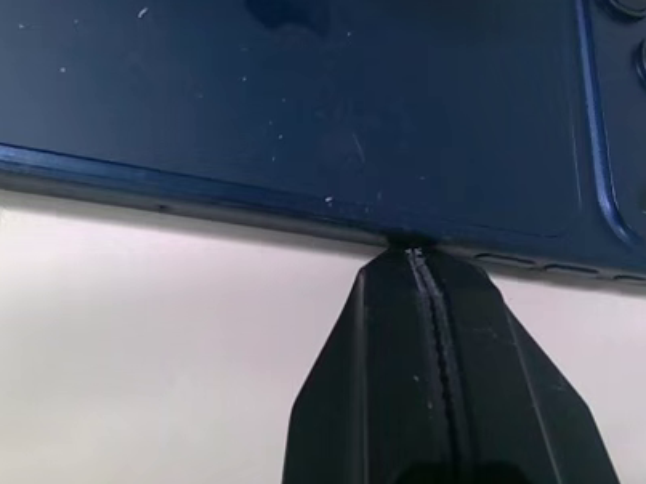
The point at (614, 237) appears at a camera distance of 107 mm.
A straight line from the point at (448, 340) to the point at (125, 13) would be 65 mm long.
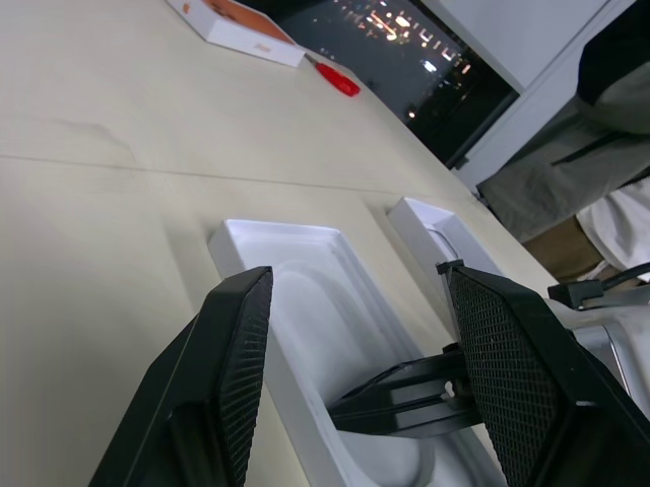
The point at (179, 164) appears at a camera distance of 258 mm.
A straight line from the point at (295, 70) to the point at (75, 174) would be 447 mm long.
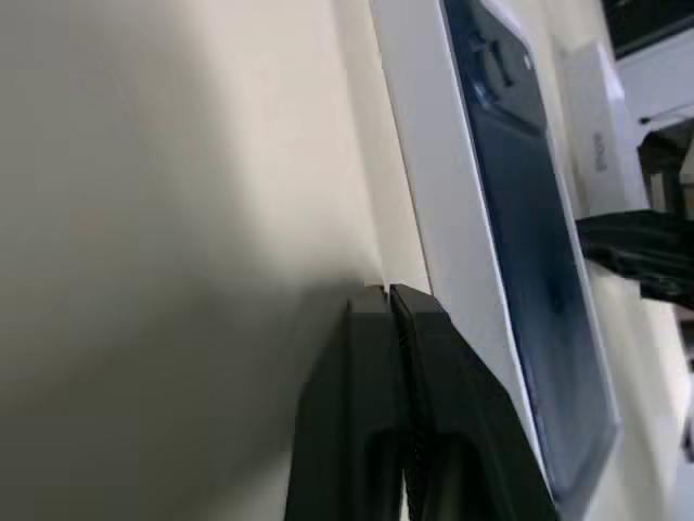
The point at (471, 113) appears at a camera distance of 123 mm.
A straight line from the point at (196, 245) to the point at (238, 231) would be 9 mm long.
